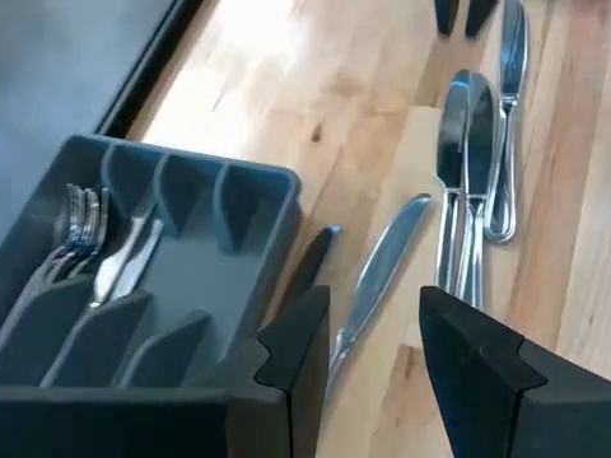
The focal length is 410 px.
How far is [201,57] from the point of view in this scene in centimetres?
43.9

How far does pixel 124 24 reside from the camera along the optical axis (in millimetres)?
1999

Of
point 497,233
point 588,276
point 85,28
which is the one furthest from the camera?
point 85,28

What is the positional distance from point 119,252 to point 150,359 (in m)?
0.123

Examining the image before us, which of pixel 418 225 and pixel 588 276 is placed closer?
pixel 588 276

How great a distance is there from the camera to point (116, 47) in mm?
1941

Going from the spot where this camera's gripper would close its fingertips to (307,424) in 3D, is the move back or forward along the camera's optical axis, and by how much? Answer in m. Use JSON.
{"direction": "back", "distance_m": 0.037}

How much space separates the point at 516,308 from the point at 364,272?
0.099 m

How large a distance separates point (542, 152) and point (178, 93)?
34.0cm

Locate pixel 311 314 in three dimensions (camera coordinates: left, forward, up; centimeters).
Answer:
(-0.1, 8.6, -1.8)

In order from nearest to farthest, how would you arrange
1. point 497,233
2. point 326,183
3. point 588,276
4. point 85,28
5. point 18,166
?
point 588,276
point 497,233
point 326,183
point 18,166
point 85,28

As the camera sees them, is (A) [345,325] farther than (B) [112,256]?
No

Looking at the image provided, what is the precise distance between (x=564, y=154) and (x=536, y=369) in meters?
0.260

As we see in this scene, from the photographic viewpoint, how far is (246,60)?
0.414m

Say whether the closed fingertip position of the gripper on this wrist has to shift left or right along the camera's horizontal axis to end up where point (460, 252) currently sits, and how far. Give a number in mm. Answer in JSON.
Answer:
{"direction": "right", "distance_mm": 83}

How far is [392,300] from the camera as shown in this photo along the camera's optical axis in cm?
26.8

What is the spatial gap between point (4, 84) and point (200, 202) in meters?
2.288

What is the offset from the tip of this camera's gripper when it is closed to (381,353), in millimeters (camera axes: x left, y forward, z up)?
(-29, 149, -59)

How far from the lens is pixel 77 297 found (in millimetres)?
346

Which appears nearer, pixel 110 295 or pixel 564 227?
pixel 564 227

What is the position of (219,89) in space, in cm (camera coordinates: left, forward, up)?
(8.2, 40.9, 13.5)

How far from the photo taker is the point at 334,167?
327 millimetres

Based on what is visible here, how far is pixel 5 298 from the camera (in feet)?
1.169

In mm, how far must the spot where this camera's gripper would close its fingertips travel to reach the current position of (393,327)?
163

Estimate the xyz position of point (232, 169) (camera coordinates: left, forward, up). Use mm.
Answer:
(52, 302, 42)

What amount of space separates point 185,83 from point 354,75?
18.0 cm

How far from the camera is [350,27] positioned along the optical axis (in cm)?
38.5
